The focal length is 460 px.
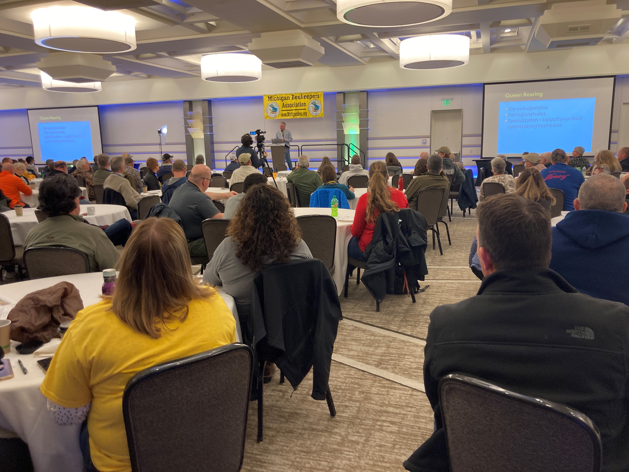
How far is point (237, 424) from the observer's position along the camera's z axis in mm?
1447

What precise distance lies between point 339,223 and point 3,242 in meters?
3.21

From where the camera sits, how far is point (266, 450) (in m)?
2.33

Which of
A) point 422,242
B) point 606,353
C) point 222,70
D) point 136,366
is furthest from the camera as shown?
point 222,70

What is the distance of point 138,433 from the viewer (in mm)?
1252

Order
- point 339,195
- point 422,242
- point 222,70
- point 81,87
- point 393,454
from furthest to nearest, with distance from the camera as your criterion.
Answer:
point 81,87 > point 222,70 > point 339,195 > point 422,242 > point 393,454

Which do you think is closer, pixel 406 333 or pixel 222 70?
pixel 406 333

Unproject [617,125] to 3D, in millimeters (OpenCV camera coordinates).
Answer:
(8031, -2934, 12203)

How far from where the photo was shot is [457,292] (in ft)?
15.2

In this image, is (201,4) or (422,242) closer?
(422,242)

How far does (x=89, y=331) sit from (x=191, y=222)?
3.07 m

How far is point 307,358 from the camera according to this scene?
93.0 inches

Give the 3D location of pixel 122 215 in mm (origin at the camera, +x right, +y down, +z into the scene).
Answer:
(-2349, -251, 5617)

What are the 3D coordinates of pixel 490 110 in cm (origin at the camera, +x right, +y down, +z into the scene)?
(485, -346, 1269)

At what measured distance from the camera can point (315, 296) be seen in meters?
2.28

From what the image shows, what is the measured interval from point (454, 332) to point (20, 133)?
20.7 meters

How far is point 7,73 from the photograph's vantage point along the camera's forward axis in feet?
45.1

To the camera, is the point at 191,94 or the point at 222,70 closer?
the point at 222,70

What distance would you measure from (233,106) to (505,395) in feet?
51.2

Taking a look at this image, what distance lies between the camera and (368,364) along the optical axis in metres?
3.20

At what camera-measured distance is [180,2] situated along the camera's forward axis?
25.8 feet

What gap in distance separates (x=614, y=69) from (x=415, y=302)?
1083cm

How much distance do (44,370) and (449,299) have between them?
3.64m
